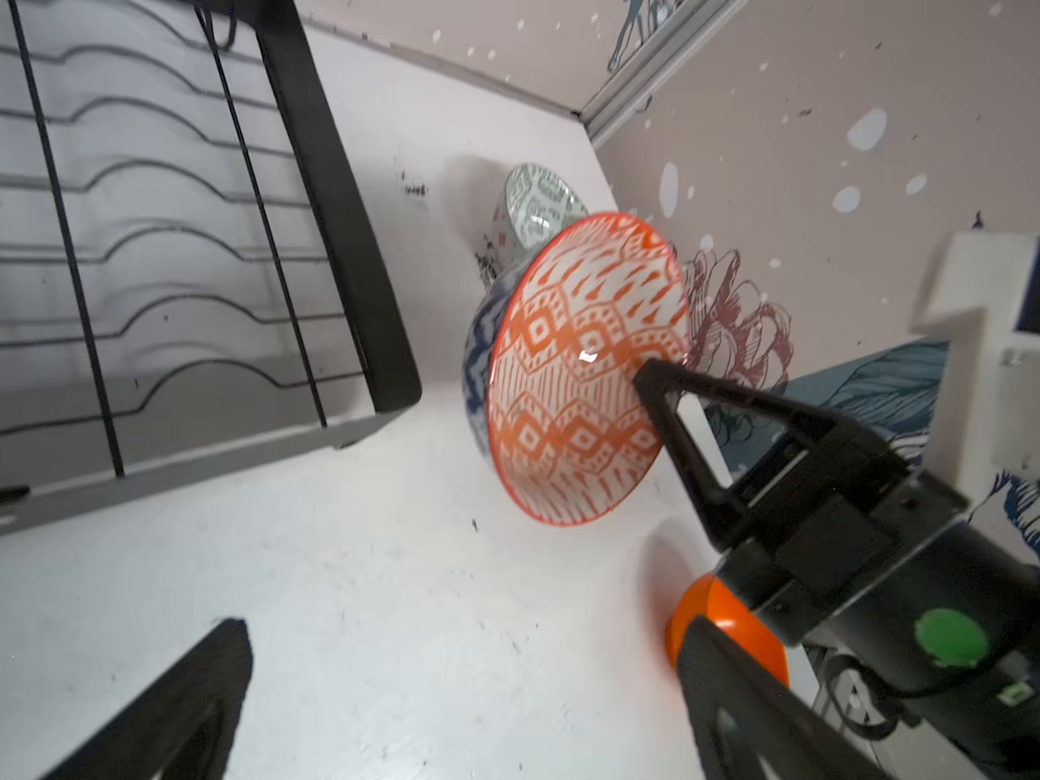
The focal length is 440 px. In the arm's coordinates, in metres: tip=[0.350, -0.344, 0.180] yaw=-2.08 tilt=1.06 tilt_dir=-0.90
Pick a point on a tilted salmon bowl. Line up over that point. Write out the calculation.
Tilted salmon bowl: pixel (571, 382)
Where the gripper would land: (264, 633)
Gap right in the picture ≈ 0.100 m
Gap up in the picture ≈ 0.105 m
Picture right, in the arm's axes = (cos(yaw), sin(yaw)) = (cos(-2.08), sin(-2.08)) = (-0.487, -0.873)
Picture up, in the arm's axes = (-sin(yaw), cos(yaw)) = (0.873, -0.487)
Move = gap right × picture right + gap up × picture up = 0.100 × (-0.487, -0.873) + 0.105 × (0.873, -0.487) = (0.043, -0.138) m
New position = tip + move = (0.350, -0.344) + (0.043, -0.138) = (0.393, -0.482) m
Length of the move = √(0.043² + (-0.138)²) = 0.145 m
Lined up before moving (within 0.02 m)? 0.145 ≥ 0.02, so no
